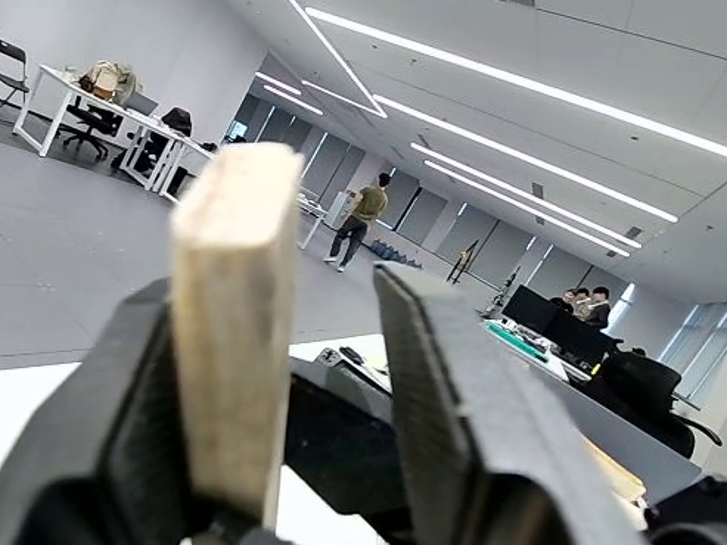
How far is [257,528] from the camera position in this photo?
7.2cm

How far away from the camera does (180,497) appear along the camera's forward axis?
0.07m

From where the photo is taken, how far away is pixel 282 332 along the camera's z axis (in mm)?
65

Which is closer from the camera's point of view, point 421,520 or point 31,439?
point 31,439

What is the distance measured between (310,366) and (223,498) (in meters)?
0.06

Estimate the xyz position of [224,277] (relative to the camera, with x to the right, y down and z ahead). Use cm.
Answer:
(-1.8, 0.1, 5.7)

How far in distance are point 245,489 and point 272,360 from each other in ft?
0.08

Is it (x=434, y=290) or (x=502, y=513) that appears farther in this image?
(x=434, y=290)

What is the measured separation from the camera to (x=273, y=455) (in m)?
0.07

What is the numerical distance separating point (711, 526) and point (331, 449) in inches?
5.32

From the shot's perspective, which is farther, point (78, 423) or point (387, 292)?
point (387, 292)

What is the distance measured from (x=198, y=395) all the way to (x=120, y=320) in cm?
1.7

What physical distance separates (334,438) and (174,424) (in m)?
0.07

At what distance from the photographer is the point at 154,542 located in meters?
0.06

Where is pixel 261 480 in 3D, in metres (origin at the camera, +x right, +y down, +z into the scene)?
(-0.016, 0.033, 0.071)

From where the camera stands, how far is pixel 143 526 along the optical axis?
2.22 inches

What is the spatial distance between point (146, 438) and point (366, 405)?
0.08 metres

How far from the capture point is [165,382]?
0.206ft

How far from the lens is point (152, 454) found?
0.06m

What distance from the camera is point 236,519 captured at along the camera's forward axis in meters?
0.07

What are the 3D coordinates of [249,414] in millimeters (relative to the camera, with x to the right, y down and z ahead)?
(-17, 21, 66)
